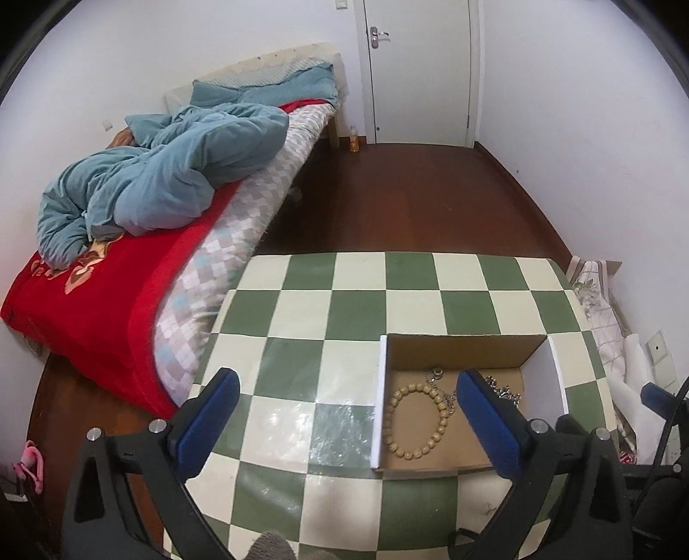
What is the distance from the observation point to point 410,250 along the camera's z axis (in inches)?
43.04

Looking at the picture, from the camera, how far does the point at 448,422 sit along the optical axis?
0.240 meters

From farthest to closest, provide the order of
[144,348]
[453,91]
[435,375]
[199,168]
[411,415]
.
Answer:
[453,91]
[199,168]
[144,348]
[435,375]
[411,415]

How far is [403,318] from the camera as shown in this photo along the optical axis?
0.332m

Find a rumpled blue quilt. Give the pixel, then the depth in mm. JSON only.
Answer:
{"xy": [163, 177], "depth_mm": 367}

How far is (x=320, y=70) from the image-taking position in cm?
138.2

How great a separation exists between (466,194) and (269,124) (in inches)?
49.89

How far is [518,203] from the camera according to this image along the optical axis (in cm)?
131.0

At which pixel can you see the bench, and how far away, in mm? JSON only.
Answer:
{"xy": [357, 302], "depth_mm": 356}

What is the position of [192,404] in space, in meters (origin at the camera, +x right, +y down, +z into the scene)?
(-0.055, 0.040, 0.077)

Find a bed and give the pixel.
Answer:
(107,302)

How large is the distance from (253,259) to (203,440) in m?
0.395

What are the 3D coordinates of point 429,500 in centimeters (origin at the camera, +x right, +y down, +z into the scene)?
(8.0, 20.2, 18.9)

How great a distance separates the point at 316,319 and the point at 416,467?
21.7 centimetres

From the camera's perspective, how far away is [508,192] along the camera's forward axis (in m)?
1.394

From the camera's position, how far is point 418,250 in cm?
108.9

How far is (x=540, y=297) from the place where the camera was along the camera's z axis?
1.072 ft

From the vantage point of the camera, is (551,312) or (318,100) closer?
(551,312)

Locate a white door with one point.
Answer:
(420, 69)

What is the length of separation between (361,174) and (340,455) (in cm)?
166.0

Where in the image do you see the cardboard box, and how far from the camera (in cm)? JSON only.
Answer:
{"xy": [465, 347], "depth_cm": 24.0}
